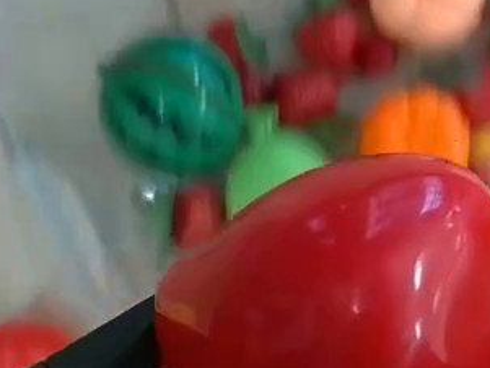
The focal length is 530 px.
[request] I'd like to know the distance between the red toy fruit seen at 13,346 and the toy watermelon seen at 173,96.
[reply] 0.126 meters
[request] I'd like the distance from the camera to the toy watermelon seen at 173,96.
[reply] 0.204 meters
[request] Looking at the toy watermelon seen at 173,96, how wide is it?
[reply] 0.056 meters
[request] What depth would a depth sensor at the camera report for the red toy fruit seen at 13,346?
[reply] 0.225 meters
